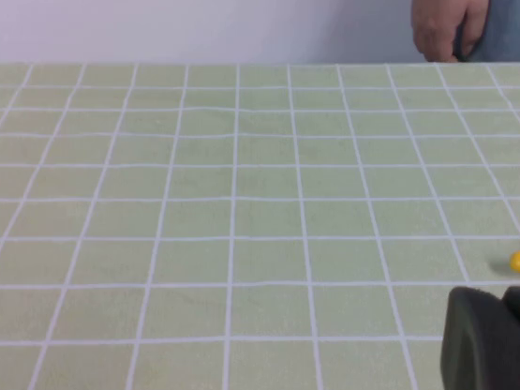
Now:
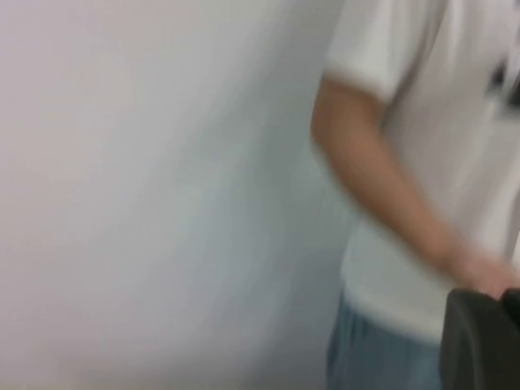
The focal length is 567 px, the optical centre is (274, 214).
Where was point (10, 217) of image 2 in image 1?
out of view
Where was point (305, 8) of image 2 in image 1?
out of view
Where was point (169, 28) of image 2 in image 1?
out of view
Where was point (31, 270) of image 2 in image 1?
out of view
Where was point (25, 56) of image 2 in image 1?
out of view
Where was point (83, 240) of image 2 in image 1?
out of view
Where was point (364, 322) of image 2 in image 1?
out of view
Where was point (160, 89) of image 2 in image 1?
out of view
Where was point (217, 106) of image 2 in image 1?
out of view
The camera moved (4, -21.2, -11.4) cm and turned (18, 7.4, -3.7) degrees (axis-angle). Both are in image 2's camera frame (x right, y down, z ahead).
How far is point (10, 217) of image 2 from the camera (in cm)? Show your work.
In image 1: out of view, so can't triangulate
Estimated depth ≈ 80.6 cm
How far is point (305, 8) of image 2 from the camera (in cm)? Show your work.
In image 1: out of view, so can't triangulate
Estimated depth ≈ 73.3 cm
